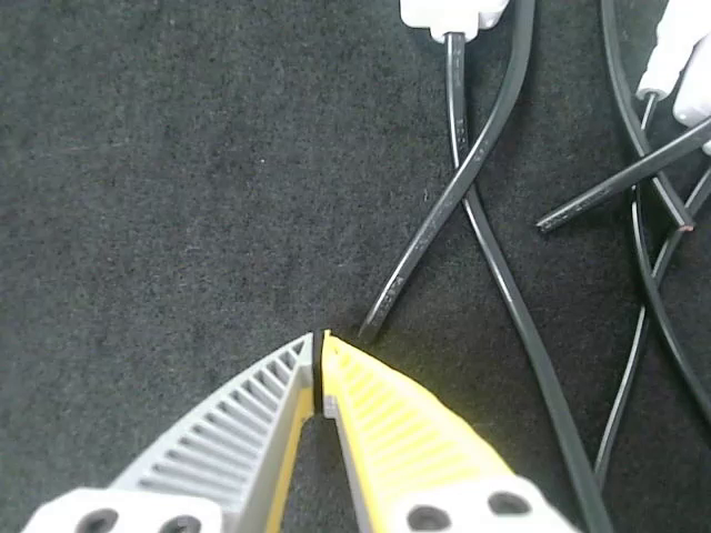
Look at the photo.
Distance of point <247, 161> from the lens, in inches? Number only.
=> 5.6
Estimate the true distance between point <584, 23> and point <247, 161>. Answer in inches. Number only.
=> 4.0
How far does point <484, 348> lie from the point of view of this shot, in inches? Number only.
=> 5.4
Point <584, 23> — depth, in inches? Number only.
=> 5.6
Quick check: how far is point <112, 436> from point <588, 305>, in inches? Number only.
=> 5.2
